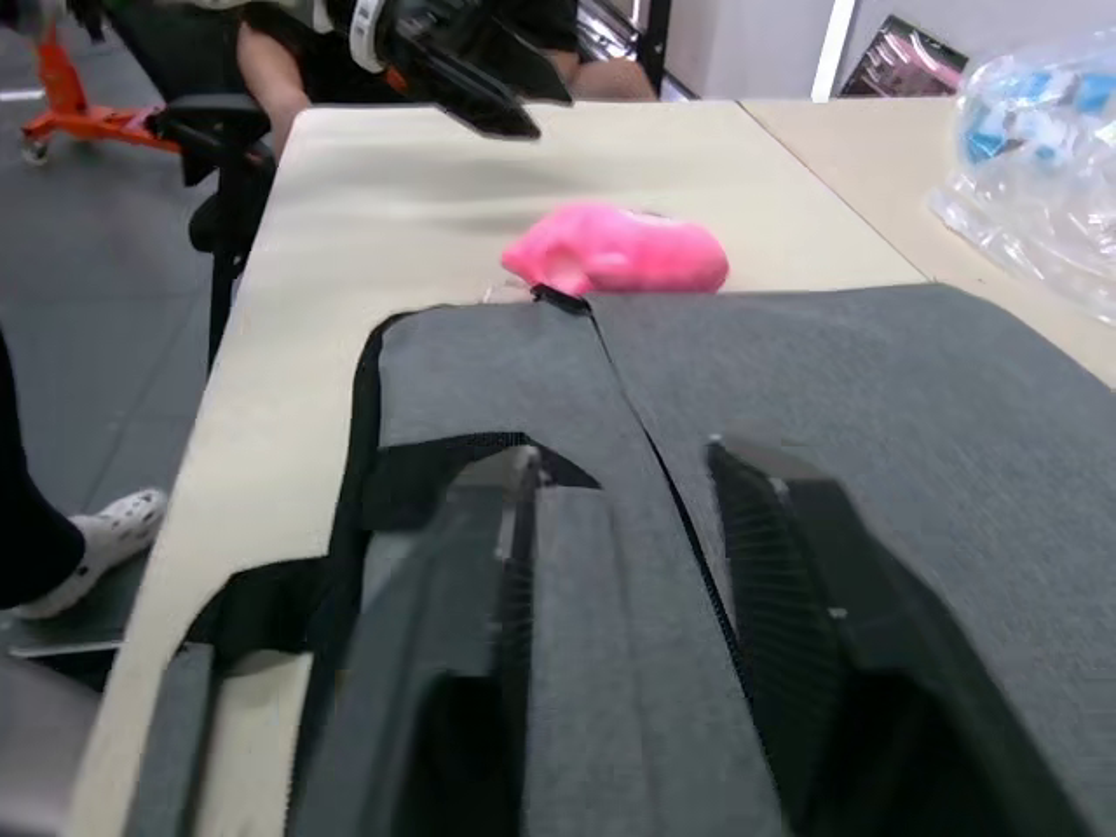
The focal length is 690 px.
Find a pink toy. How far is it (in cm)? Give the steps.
Pixel: (586, 248)
Endpoints: (510, 248), (722, 248)
Size in the image = 722 - 510 = 212 px
Actual size ≈ 10.2 cm
Depth = focal length × actual size / size in the image = 690 × 10.2 / 212 = 33.2 cm
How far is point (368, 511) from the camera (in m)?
0.199
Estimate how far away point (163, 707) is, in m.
0.194
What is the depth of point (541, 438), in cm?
22.1
